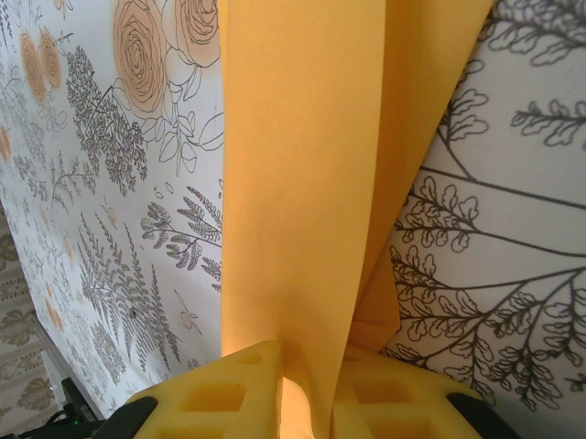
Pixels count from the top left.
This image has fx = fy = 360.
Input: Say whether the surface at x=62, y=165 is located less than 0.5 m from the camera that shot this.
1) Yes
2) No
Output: 1) Yes
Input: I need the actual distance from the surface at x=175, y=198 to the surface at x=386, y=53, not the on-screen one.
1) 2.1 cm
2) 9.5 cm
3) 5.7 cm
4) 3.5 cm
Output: 2) 9.5 cm
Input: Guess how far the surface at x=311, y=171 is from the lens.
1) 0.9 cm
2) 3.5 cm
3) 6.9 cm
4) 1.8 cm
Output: 3) 6.9 cm
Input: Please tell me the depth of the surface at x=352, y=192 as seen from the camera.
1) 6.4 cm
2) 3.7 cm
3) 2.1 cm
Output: 1) 6.4 cm
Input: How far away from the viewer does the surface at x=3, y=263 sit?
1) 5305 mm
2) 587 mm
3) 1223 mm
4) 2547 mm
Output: 2) 587 mm
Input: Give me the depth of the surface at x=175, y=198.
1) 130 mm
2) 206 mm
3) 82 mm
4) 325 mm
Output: 1) 130 mm
